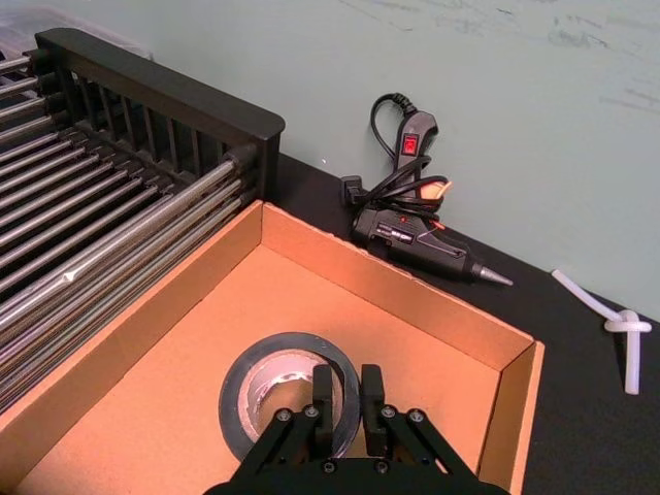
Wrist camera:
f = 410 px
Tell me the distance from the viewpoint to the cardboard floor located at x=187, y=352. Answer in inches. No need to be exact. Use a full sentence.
The distance between the camera and the cardboard floor located at x=187, y=352 comes out to 9 in.
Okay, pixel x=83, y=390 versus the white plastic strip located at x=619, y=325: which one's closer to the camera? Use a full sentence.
Checking pixel x=83, y=390 against the white plastic strip located at x=619, y=325, the one with less depth is pixel x=83, y=390.
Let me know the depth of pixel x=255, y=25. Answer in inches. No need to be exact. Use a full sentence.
From where the picture was taken, pixel x=255, y=25 is about 13 in away.
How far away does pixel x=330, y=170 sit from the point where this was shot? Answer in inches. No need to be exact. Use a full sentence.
From the lens, pixel x=330, y=170 is about 15 in away.
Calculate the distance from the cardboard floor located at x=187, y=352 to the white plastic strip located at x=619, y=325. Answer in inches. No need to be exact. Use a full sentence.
The straight-line distance between the cardboard floor located at x=187, y=352 and the white plastic strip located at x=619, y=325 is 12 in.
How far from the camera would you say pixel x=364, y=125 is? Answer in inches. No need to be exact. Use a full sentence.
The camera sees pixel x=364, y=125 at a depth of 13 in.
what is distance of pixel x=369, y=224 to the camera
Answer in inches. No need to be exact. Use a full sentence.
In this image, the depth of pixel x=369, y=224 is roughly 12 in.
